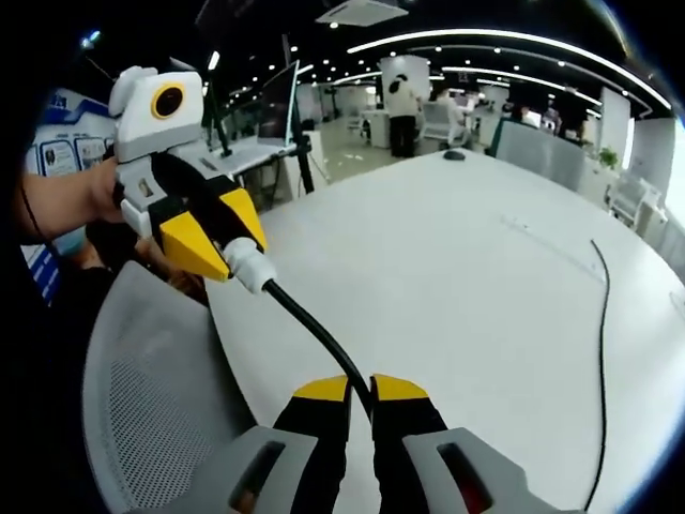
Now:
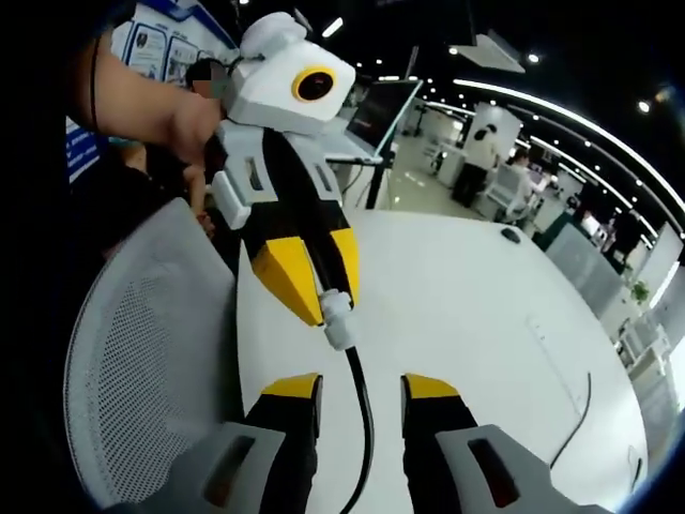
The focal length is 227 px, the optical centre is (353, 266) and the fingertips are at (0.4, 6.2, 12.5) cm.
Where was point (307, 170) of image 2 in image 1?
[193, 166]
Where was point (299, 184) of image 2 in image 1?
[186, 178]
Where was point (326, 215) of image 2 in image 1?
[215, 188]
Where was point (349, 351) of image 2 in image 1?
[269, 288]
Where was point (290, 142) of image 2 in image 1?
[175, 154]
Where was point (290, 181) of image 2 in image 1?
[178, 179]
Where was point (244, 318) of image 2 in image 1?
[228, 339]
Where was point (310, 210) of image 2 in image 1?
[200, 191]
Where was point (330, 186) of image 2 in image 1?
[215, 167]
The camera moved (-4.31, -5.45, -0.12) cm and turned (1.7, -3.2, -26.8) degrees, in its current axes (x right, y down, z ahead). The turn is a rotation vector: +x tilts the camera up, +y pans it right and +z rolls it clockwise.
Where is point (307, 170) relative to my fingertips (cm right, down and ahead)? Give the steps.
In image 1: (193, 166)
Lens distortion: too large to triangulate
Estimated depth: about 13.3 cm
Right of the camera: about -2.9 cm
Down from the camera: about -6.1 cm
Offset = (right, down, depth) - fingertips = (-2.9, -6.1, 13.3) - (0.4, 6.2, 12.5) = (-3.3, -12.3, 0.8) cm
Would the fingertips close on that exact spot? no
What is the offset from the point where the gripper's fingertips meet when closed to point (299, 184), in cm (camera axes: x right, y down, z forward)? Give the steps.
In image 1: (186, 178)
Lens distortion: too large to triangulate
Estimated depth: about 13.4 cm
Right of the camera: about -3.4 cm
Down from the camera: about -5.2 cm
Offset = (right, down, depth) - fingertips = (-3.4, -5.2, 13.4) - (0.4, 6.2, 12.5) = (-3.8, -11.4, 0.9) cm
Would the fingertips close on that exact spot? no
